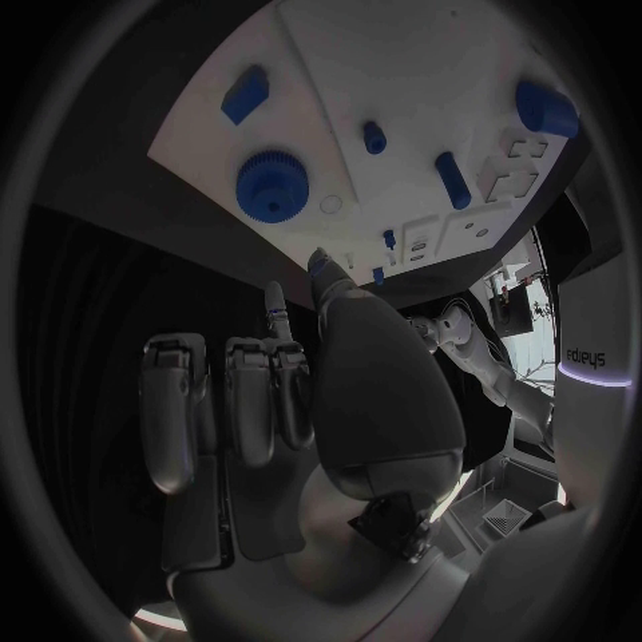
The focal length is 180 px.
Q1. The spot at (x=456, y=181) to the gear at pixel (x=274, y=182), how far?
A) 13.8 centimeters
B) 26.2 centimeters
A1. A

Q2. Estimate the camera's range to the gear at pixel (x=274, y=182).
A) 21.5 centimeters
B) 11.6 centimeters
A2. B

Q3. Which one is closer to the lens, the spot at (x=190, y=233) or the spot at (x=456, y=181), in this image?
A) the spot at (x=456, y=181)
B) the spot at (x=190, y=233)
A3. A

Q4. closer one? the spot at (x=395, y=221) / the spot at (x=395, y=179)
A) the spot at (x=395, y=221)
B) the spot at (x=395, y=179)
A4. B

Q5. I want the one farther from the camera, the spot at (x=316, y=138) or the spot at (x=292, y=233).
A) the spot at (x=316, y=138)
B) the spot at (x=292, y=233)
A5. B

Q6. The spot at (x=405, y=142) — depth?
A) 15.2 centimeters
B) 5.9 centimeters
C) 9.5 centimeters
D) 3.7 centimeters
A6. C

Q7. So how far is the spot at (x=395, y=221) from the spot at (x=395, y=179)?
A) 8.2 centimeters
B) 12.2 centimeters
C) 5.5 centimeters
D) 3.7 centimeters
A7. A

